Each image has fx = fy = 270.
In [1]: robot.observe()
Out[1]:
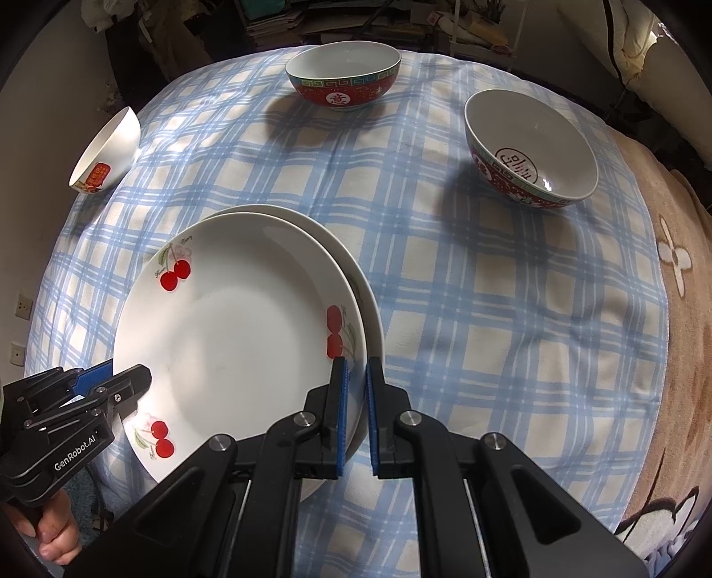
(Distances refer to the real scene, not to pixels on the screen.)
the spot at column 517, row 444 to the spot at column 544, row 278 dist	11.5 centimeters
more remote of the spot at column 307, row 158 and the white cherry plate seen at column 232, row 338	the spot at column 307, row 158
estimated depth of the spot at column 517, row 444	13.4 centimeters
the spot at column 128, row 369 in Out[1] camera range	13.8 centimeters
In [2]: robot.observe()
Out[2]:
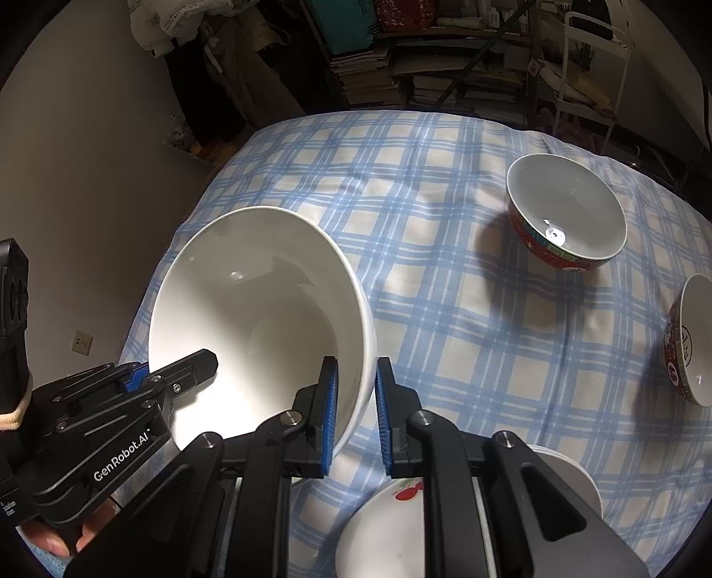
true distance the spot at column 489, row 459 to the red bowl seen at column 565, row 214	23.3 centimeters
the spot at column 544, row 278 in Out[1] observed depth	16.1 centimeters
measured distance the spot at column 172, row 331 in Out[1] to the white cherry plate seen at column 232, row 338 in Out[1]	5.4 centimeters
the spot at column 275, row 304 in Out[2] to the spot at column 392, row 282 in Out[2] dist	9.5 centimeters
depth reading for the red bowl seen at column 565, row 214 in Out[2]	18.9 centimeters
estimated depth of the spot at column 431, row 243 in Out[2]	22.1 centimeters
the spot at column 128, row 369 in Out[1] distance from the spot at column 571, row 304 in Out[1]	31.9 centimeters
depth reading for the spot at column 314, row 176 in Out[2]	30.6 centimeters
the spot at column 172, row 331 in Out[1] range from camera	16.6 centimeters
